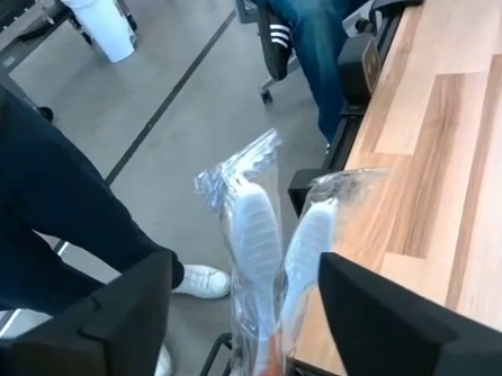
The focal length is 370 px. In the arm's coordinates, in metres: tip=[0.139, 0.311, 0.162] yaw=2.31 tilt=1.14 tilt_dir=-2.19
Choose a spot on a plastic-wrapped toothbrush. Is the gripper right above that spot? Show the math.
Plastic-wrapped toothbrush: pixel (314, 235)
Where the gripper would land: (257, 282)
Gap right in the picture ≈ 0.020 m
Gap up in the picture ≈ 0.016 m
Picture right, in the arm's axes = (cos(yaw), sin(yaw)) = (cos(2.31), sin(2.31)) = (-0.674, 0.739)
Picture up, in the arm's axes = (-sin(yaw), cos(yaw)) = (-0.739, -0.674)
Move = gap right × picture right + gap up × picture up = 0.020 × (-0.674, 0.739) + 0.016 × (-0.739, -0.674) = (-0.025, 0.004) m
Target = tip + move = (0.139, 0.311) + (-0.025, 0.004) = (0.114, 0.315) m
Distance to move = √((-0.025)² + 0.004²) = 0.025 m
Lined up (within 0.02 m)? 0.025 ≥ 0.02, so no
